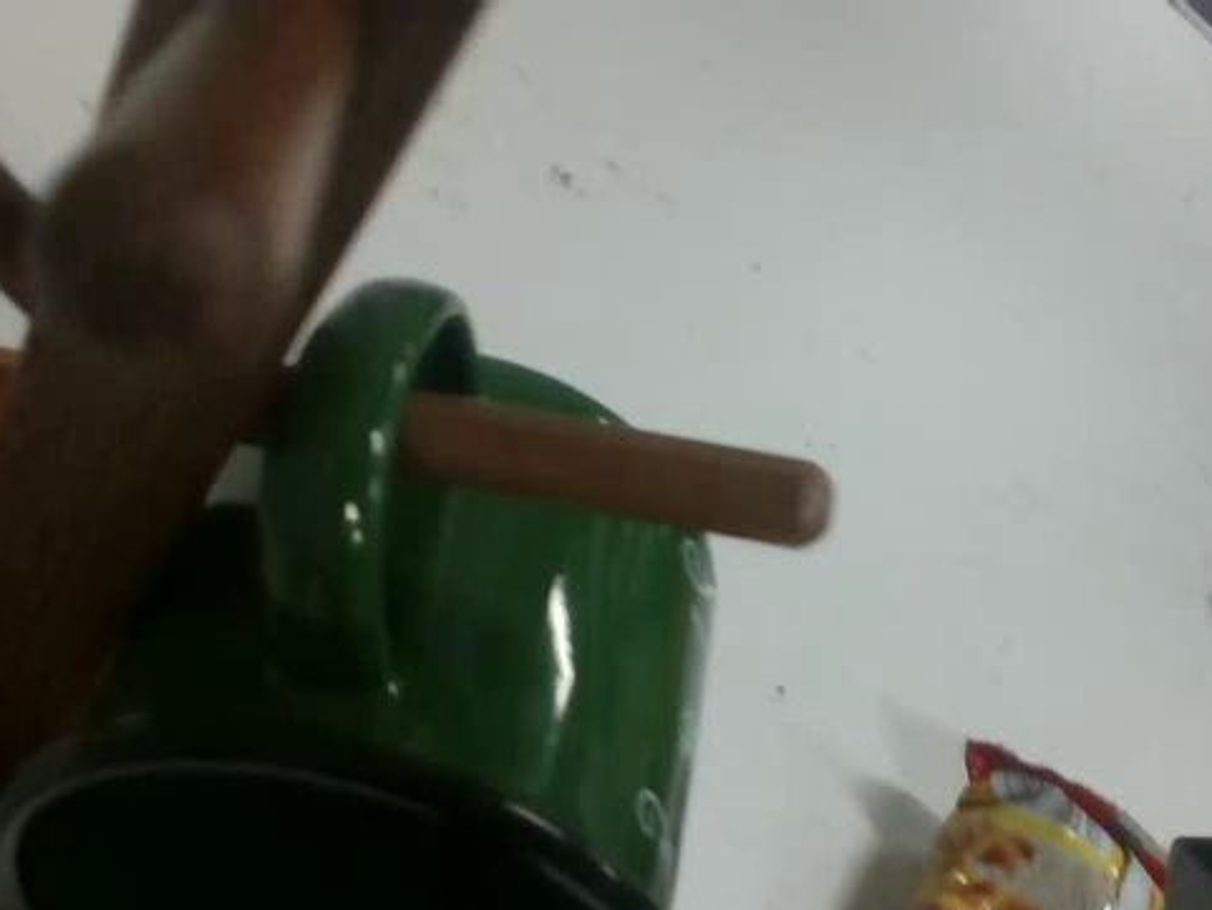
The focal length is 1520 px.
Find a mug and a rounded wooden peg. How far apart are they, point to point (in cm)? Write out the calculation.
Mug: at (507, 631), depth ≈ 18.2 cm
Rounded wooden peg: at (611, 470), depth ≈ 15.8 cm
Offset across the image ≈ 2.1 cm
Depth offset = 18.2 - 15.8 = 2.4 cm
Straight-line distance = √(offset across the image² + depth offset²) = √(2.1² + 2.4²) = 3.2 cm
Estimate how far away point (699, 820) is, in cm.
34.5
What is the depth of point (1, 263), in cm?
15.9
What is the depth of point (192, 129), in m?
0.070
